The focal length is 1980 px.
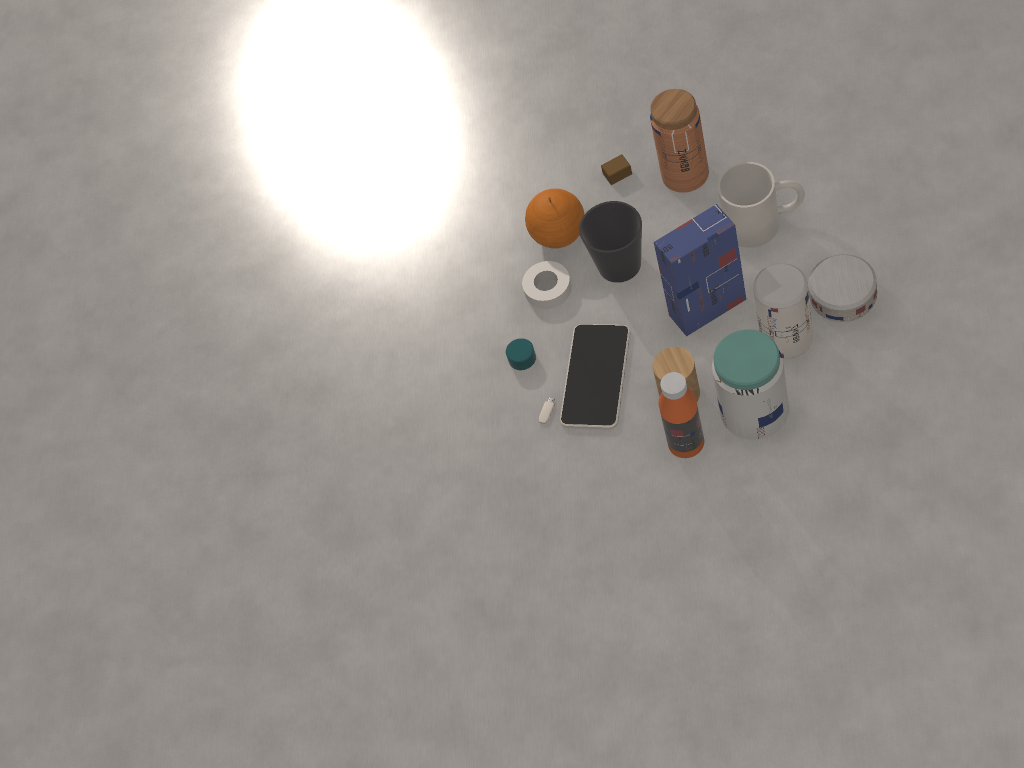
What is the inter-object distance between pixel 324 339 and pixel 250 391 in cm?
12.0

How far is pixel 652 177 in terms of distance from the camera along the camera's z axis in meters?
2.674

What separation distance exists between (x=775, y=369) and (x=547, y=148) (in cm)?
57.0

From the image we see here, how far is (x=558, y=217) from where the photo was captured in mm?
2584

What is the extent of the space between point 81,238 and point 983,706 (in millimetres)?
1401

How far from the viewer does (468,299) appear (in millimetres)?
2624

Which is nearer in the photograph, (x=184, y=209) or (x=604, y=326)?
(x=604, y=326)

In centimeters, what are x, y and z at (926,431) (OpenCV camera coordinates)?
(50.1, 5.7, 239.6)

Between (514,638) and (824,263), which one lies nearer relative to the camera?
(514,638)

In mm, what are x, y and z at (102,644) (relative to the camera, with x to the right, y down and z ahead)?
(-506, 322, 2451)

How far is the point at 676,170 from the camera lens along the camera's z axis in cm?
260.5

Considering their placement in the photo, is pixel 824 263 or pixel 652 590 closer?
pixel 652 590

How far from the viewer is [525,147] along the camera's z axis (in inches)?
107.96

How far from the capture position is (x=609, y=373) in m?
2.513

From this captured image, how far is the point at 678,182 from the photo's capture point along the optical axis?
2627mm

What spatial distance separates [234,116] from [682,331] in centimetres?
77.6

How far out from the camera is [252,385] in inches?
102.96

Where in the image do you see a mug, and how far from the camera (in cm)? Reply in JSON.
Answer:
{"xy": [754, 202], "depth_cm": 261.6}
